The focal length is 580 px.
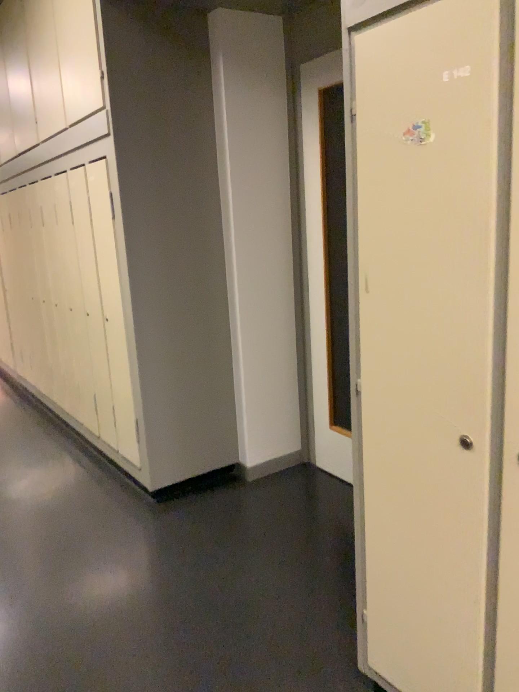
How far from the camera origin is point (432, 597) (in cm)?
142

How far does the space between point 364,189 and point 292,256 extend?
176 cm

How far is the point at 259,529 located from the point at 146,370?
94 cm

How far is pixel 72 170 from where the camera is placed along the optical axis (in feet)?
10.6

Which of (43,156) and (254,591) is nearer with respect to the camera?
(254,591)

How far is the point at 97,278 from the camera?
3.16 metres

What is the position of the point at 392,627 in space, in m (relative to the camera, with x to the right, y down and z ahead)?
(0.36, 0.78, 1.57)

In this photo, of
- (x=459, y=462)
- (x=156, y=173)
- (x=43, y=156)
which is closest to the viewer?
(x=459, y=462)

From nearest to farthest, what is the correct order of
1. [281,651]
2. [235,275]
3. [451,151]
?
[451,151] < [281,651] < [235,275]

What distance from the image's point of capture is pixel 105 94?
269 centimetres

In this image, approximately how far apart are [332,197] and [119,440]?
5.89ft

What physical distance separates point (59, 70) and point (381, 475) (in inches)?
110

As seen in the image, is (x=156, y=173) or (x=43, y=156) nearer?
(x=156, y=173)

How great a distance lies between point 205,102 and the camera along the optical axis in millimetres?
2885

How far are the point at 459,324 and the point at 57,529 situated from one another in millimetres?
2314

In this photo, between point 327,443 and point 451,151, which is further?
point 327,443

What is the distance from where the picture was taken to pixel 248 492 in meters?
3.10

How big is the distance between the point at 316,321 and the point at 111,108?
1478mm

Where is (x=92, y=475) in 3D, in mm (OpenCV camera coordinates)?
(-981, 810, 3406)

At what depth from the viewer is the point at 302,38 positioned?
289 centimetres

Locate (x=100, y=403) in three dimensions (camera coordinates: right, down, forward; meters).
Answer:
(-0.95, 0.38, 3.45)

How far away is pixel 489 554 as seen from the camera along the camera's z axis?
126 centimetres

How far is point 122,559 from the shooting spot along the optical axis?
99.1 inches
